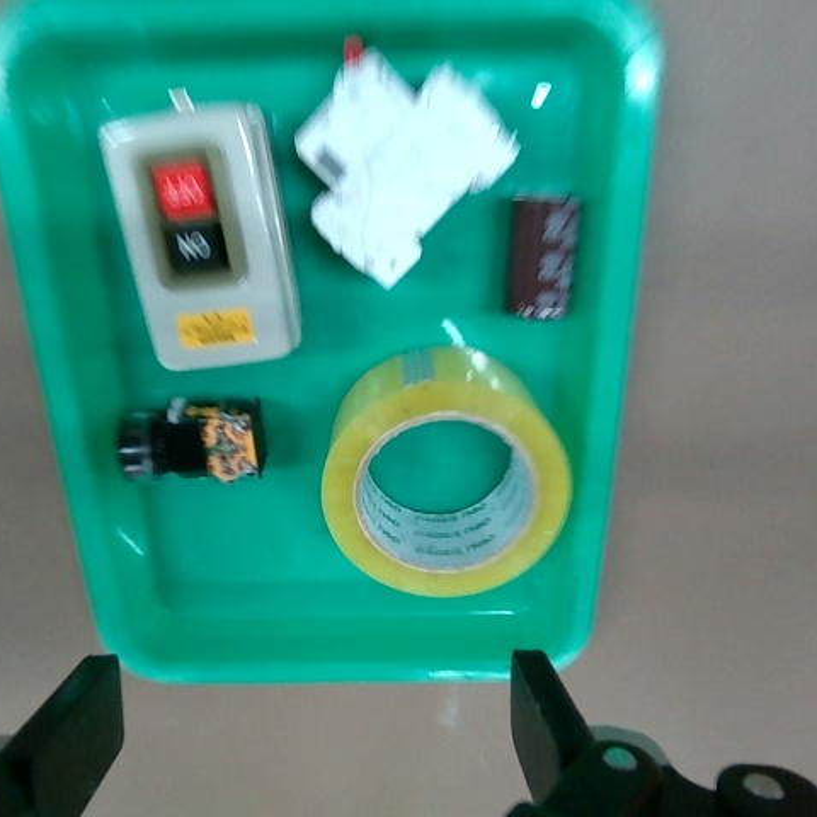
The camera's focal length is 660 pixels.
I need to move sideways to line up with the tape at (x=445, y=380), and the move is 4 centimeters to the right.
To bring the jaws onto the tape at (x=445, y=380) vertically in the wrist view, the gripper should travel 7 centimeters up.
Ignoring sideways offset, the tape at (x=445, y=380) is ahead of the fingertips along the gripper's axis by 11 centimeters.
